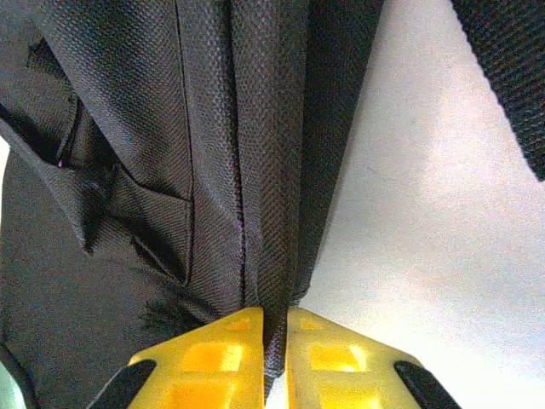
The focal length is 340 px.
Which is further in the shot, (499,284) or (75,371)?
(75,371)

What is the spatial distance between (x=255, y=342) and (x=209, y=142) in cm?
5.5

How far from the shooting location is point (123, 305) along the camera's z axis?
18.4cm

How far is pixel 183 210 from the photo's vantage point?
13.2 centimetres

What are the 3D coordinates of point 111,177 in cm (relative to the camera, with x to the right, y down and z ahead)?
(-7.6, -1.3, 15.8)

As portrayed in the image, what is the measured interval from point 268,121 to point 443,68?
0.050 metres

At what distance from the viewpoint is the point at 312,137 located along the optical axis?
3.97 inches

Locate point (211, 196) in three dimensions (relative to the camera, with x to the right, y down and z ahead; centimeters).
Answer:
(-1.9, -0.3, 11.0)

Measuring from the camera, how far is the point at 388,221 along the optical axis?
0.357ft

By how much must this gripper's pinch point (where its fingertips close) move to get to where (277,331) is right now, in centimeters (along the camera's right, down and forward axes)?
(0.0, 0.3, 0.3)

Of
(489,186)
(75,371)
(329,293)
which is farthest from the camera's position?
(75,371)

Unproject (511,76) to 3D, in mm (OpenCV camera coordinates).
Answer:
(56, -30, 77)

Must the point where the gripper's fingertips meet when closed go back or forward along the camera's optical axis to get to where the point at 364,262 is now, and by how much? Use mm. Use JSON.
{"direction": "forward", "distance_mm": 25}

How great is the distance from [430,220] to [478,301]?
0.027 meters

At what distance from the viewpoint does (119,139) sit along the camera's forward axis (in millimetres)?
124

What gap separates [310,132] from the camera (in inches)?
3.94

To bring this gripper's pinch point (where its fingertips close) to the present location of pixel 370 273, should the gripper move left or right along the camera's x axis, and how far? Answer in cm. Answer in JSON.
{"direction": "right", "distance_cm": 3.4}

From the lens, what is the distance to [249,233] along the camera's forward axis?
9.7 centimetres

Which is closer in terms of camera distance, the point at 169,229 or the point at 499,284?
the point at 499,284

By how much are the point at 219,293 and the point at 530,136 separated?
10.5 centimetres

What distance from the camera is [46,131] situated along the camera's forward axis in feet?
0.572

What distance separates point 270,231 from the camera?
0.292ft

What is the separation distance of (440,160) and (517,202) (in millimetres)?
21

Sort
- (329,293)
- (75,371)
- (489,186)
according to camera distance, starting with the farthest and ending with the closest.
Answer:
1. (75,371)
2. (329,293)
3. (489,186)

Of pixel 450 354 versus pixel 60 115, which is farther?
pixel 60 115

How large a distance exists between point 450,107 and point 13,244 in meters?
0.283

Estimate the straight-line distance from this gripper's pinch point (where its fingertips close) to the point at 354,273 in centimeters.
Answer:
4.2
